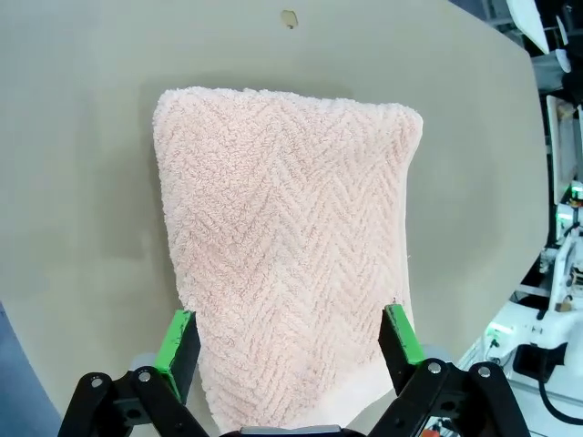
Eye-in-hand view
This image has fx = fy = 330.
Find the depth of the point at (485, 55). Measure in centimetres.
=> approximately 47.9 centimetres
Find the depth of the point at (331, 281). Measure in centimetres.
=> approximately 21.7 centimetres
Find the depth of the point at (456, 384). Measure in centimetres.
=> approximately 8.7 centimetres
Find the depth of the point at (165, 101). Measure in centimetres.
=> approximately 17.3 centimetres
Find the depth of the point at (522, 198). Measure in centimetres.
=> approximately 61.9 centimetres
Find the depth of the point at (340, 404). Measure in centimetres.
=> approximately 24.3 centimetres
